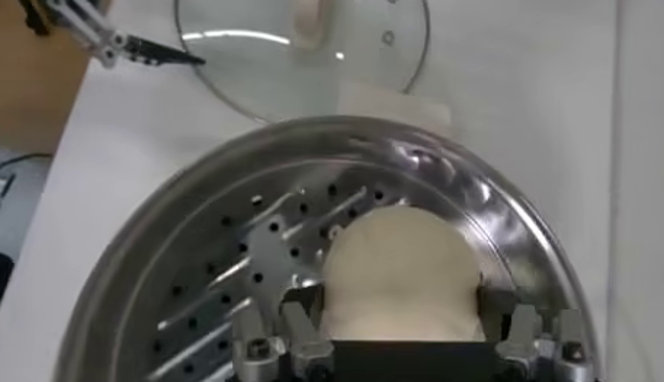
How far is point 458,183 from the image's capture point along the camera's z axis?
31.1cm

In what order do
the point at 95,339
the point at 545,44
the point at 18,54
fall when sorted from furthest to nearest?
the point at 18,54 → the point at 545,44 → the point at 95,339

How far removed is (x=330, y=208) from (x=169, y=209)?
11.3 cm

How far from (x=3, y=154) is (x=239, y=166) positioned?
0.891m

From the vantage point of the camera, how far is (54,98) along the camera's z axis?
48.13 inches

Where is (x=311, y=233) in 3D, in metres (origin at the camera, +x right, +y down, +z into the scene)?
(-0.013, 0.029, 0.337)

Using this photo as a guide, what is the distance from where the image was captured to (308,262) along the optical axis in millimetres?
332

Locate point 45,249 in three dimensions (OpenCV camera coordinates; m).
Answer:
(-0.262, 0.053, 0.463)

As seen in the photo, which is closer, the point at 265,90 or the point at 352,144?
the point at 352,144

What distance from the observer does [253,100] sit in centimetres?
51.0

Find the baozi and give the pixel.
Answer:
(394, 270)

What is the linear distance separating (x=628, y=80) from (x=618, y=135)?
7.3cm

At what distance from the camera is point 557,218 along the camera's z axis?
52.1 centimetres

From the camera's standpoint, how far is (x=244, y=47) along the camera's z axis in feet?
1.716

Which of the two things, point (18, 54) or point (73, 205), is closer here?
point (73, 205)

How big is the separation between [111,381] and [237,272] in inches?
3.69

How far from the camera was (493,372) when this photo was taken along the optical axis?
0.144 m

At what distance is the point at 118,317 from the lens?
0.959 ft
